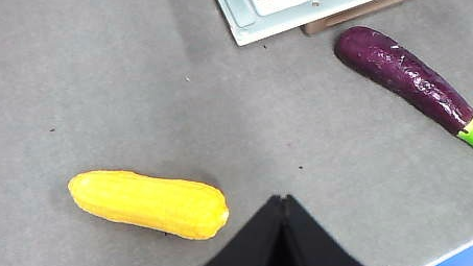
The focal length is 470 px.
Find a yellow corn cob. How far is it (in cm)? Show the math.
Position in the image: (148, 203)
Opposite edges: (69, 191), (229, 215)
Size in pixels = √((229 - 69)² + (215 - 191)²) = 162 px
Real size ≈ 13.3 cm
Distance from the camera = focal length × real size / size in pixels = 470 × 13.3 / 162 = 38.6 cm
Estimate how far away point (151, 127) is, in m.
0.45
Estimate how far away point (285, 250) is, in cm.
11.0
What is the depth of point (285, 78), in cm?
47.4
